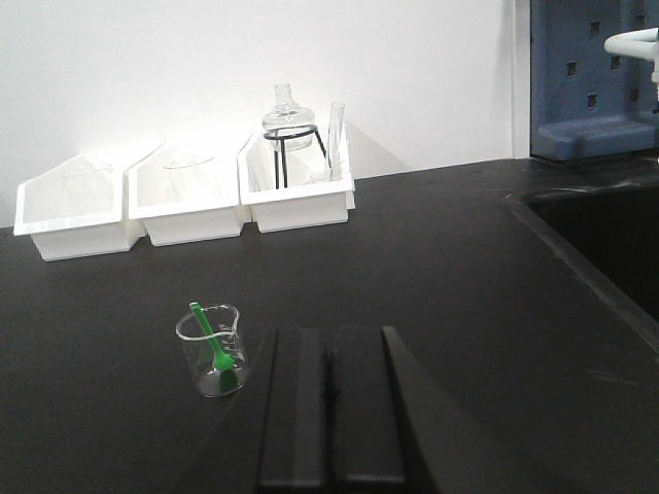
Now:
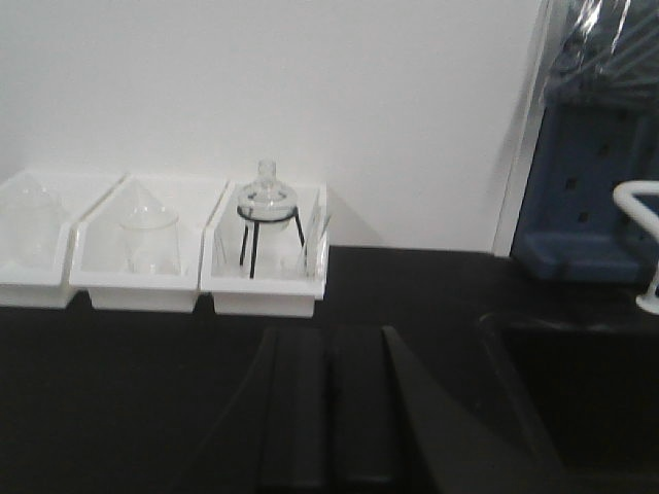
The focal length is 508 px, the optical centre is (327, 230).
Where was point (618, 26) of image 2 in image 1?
out of view
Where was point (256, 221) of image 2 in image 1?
[281, 139]
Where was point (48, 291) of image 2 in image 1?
[113, 232]
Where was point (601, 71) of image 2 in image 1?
out of view
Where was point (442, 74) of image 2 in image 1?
out of view
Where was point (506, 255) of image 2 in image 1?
[526, 156]
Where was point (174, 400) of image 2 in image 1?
[232, 284]
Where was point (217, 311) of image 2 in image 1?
[261, 230]
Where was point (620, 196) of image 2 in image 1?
[612, 42]
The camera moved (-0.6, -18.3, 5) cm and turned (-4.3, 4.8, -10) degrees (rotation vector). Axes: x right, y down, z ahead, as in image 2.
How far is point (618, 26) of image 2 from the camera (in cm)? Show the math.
Match in image 1: out of view, so can't triangulate
Depth ≈ 63.4 cm
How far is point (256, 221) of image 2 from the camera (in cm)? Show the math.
Match in image 1: (281, 139)
Lens distortion: small
Corrected for the turn = (281, 139) rotated by (4.3, -4.8, 10) degrees = (257, 87)
Disparity in y = 87 − 221 = -134 px
Pixels from centre = 87 − 230 = -143 px
Depth = (focal length × move down − pixels from centre × move ahead) / disparity = (508 × (-18.3) − (-143) × 5) / (-134) = (-9296.4 − (-715)) / (-134) = -8581.4 / (-134) = 64.0 cm
